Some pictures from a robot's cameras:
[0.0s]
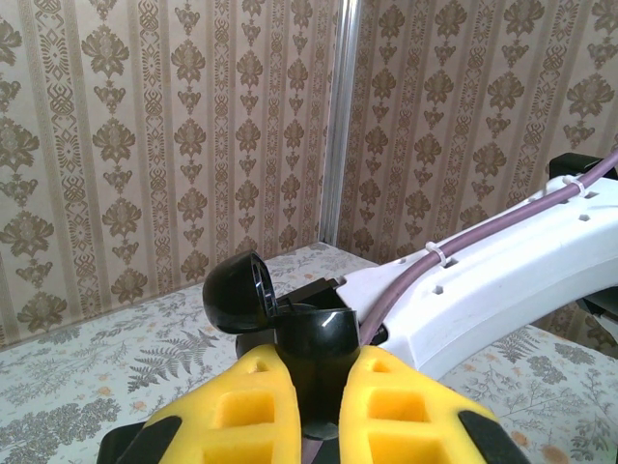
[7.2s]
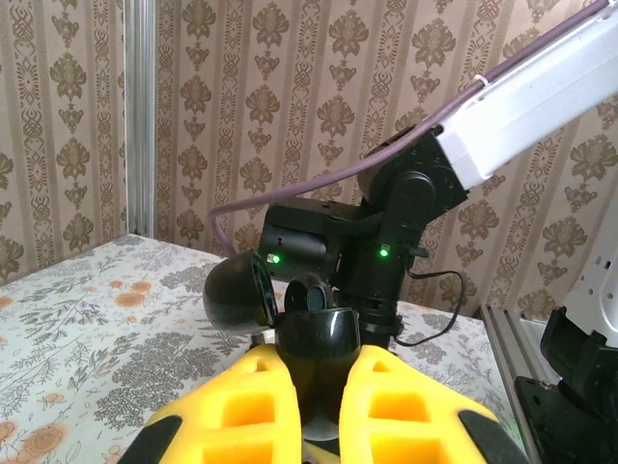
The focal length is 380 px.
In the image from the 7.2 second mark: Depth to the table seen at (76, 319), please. Approximately 490mm
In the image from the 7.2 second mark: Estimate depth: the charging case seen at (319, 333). Approximately 82mm
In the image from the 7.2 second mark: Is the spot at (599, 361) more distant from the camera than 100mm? Yes
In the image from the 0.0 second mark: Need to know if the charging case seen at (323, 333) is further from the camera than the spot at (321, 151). No
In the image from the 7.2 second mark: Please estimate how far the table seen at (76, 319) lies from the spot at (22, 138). Approximately 294mm
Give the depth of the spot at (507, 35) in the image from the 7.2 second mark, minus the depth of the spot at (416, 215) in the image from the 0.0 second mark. -349mm
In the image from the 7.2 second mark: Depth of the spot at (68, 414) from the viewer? Approximately 355mm
